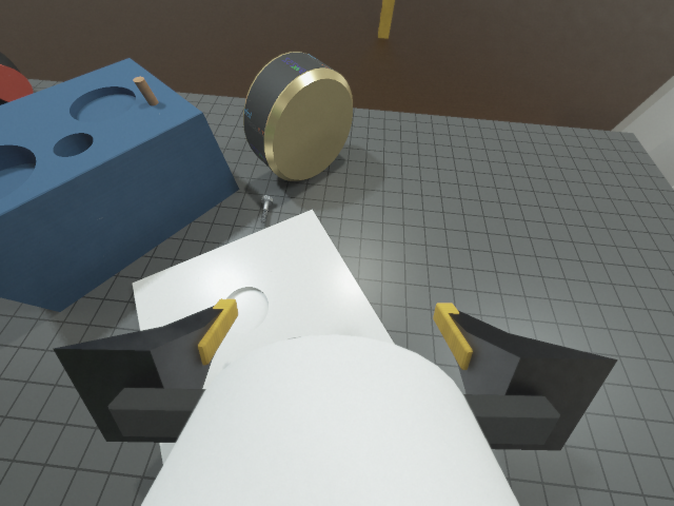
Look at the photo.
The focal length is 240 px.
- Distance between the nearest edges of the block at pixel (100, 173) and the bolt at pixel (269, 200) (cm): 2.7
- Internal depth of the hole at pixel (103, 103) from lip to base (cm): 0.5
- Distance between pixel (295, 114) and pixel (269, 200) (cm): 7.0
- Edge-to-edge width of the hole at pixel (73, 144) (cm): 2.0
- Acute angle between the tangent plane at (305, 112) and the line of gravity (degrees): 0
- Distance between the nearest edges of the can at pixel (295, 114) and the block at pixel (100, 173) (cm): 2.0
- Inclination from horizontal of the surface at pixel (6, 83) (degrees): 90
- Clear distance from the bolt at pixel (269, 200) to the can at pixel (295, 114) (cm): 1.7
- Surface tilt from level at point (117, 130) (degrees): 0
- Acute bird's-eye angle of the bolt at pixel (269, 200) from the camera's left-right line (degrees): 88
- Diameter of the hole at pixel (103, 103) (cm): 3.8
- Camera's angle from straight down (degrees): 27
